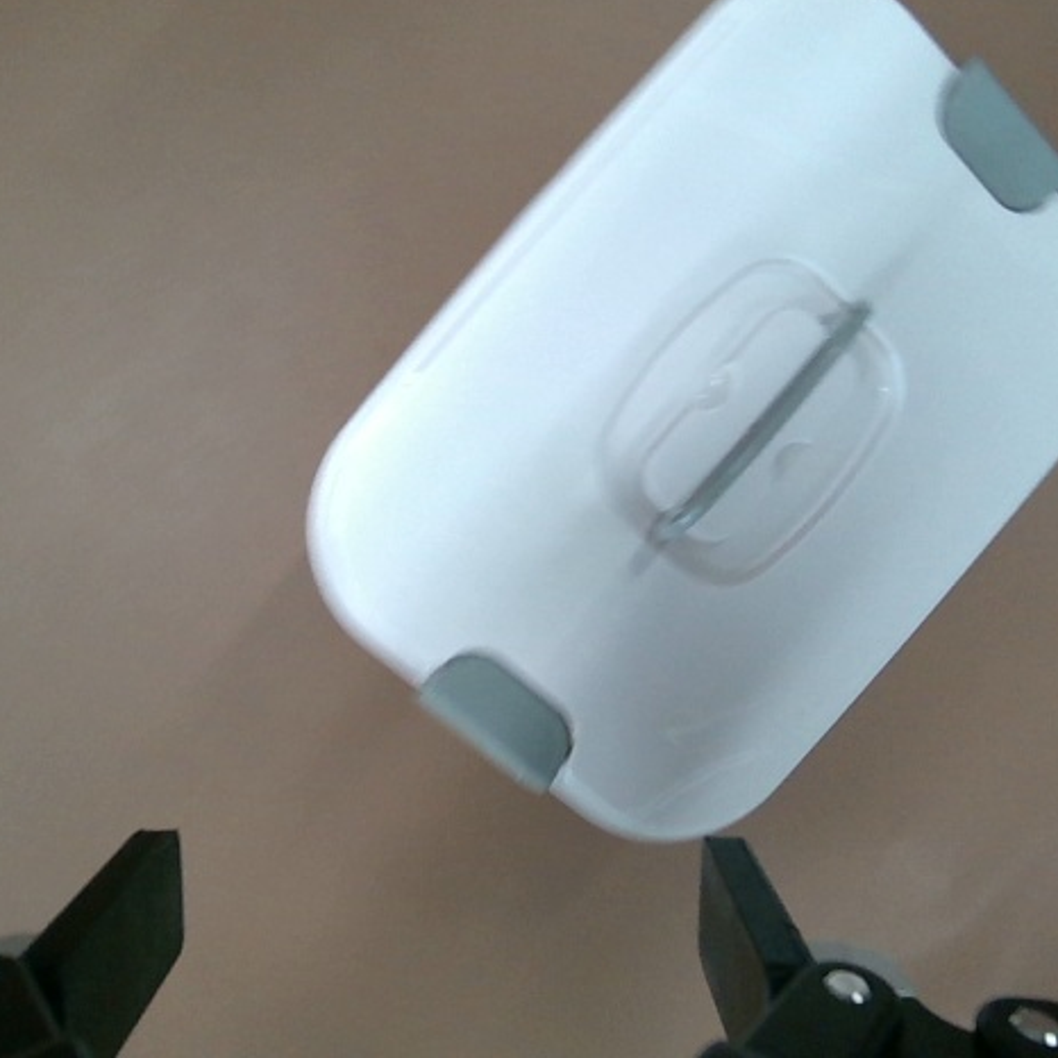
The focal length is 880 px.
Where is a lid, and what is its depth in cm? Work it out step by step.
Position in the image: (743, 393)
Edge pixels: (456, 727), (1003, 89)
Size in pixels = sqrt((1003 - 456)^2 + (727 - 89)^2) = 840 px
Physical size: about 35.0 cm
Depth = focal length * physical size / size in pixels = 880 * 35.0 / 840 = 36.7 cm
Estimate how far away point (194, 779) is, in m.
0.487
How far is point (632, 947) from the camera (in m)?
0.545
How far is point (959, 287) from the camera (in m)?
0.372
